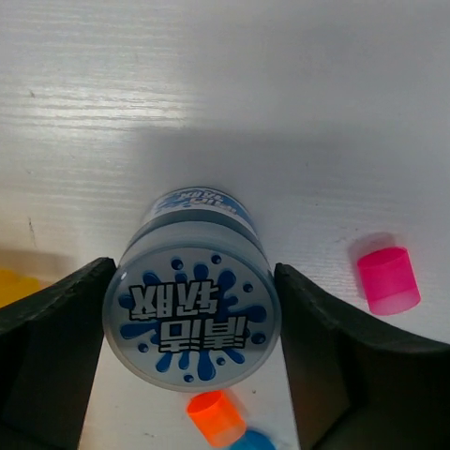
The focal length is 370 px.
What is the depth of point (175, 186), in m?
0.186
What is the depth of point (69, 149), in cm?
18.0
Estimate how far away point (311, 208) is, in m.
0.190
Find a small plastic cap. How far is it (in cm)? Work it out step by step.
Pixel: (212, 412)
Endpoints: (200, 430), (234, 405)
Apparent size = sqrt((234 - 200)^2 + (430 - 405)^2) = 42 px
Physical size ≈ 2.6 cm
Depth = focal length * physical size / apparent size = 370 * 2.6 / 42 = 22.9 cm
